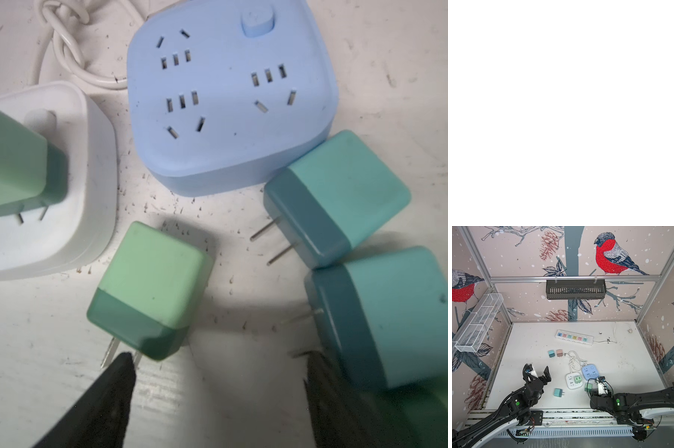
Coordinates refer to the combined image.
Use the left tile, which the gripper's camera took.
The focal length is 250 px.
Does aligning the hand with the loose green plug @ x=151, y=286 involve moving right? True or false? False
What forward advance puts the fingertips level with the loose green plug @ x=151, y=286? 21 mm or so.
